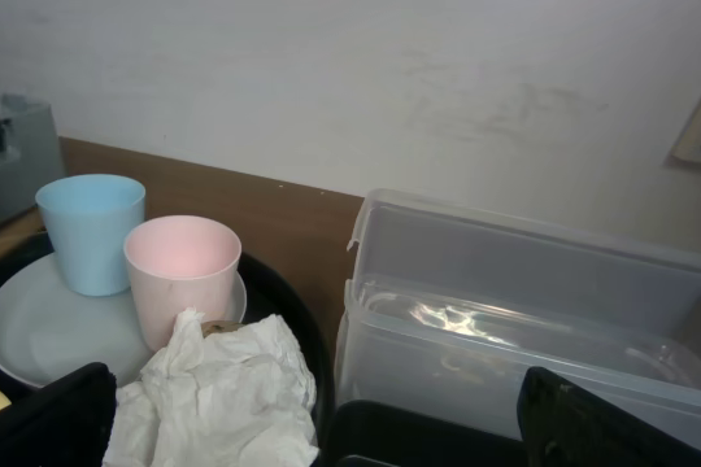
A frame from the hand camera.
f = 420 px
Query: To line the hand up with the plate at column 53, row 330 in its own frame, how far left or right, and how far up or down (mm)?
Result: left 198 mm, then down 127 mm
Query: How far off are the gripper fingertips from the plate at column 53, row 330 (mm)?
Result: 299 mm
